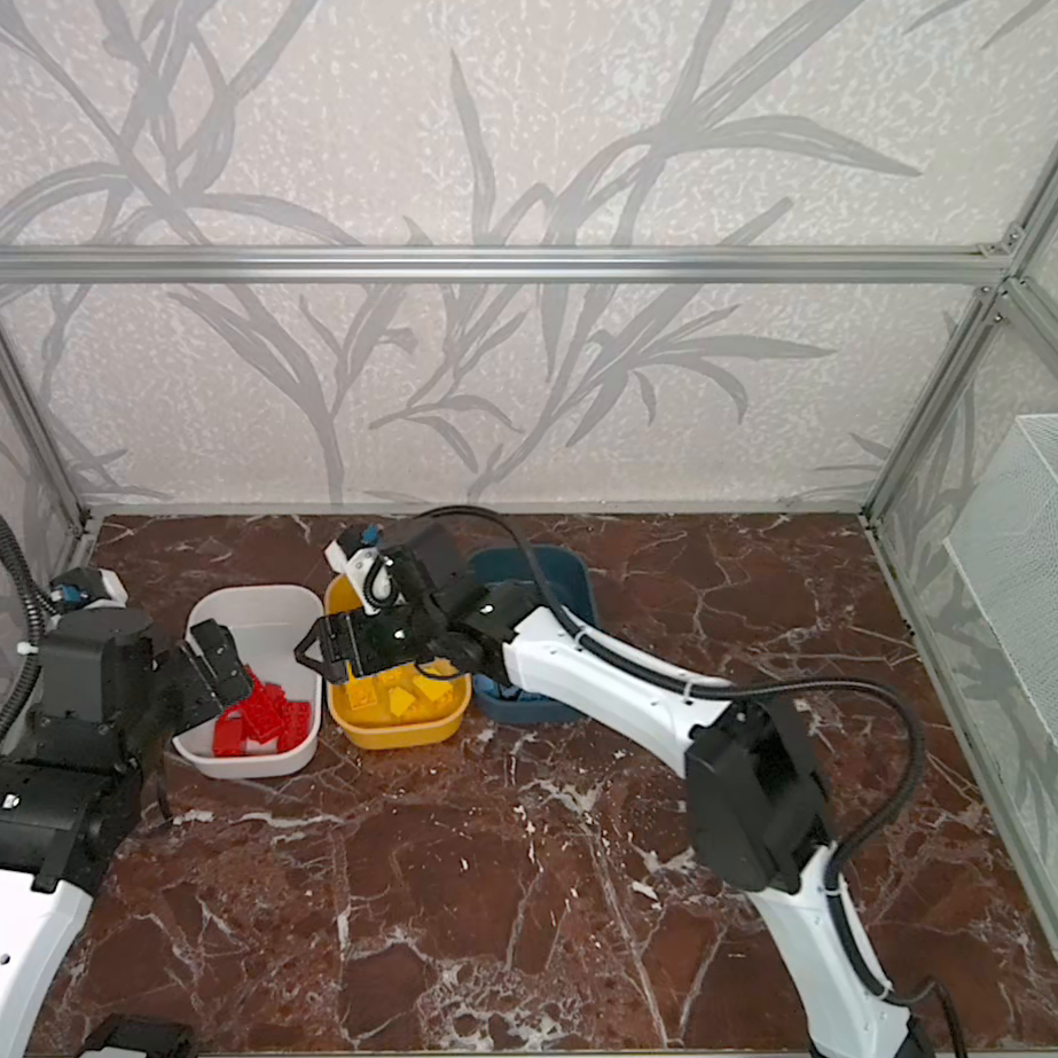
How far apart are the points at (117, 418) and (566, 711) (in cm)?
79.1
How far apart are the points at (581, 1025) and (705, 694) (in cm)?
40.5
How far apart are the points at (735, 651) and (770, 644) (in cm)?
5.2
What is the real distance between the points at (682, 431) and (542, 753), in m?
0.502
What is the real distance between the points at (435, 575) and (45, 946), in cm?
40.0
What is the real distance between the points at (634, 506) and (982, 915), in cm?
66.4
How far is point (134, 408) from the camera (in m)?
1.130
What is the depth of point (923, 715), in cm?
102.7
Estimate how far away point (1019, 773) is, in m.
0.988
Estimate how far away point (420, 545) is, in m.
0.719
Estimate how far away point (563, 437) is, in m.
1.184
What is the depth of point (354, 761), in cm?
97.3
